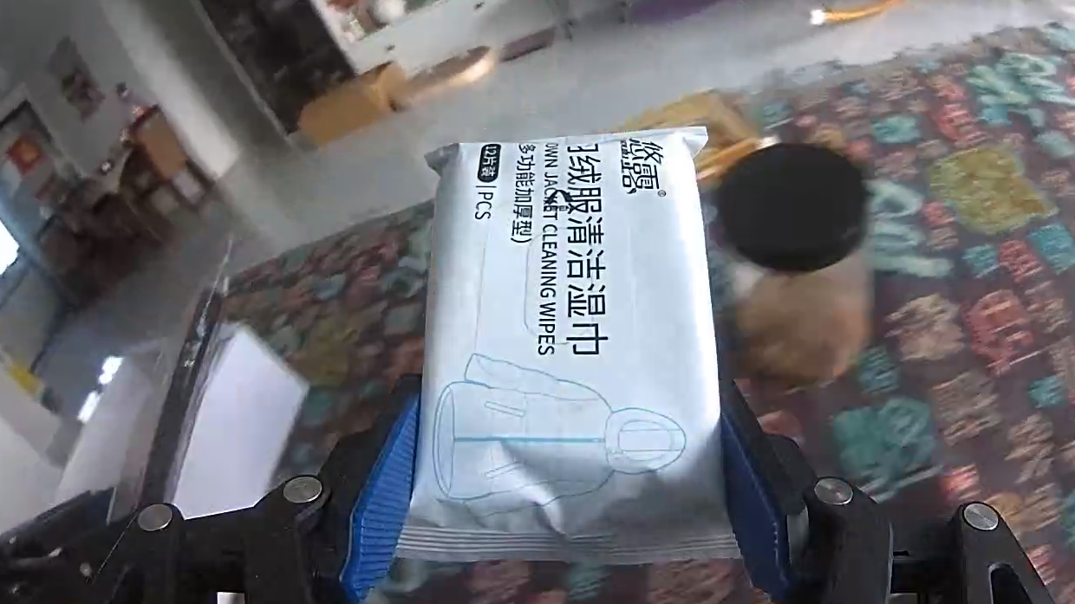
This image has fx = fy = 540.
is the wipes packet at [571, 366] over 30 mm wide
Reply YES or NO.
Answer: YES.
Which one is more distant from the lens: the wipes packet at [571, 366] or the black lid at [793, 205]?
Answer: The black lid, by depth.
